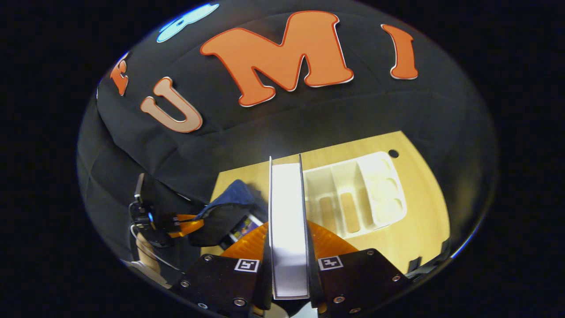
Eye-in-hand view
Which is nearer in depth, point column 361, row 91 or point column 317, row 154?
Point column 361, row 91.
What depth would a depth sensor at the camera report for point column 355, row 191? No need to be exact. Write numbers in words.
Five hundred millimetres.
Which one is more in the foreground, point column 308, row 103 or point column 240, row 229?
Point column 308, row 103.
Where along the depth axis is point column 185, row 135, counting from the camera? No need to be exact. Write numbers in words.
Five hundred twenty-six millimetres.
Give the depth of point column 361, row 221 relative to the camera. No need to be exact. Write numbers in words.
Four hundred eighteen millimetres.
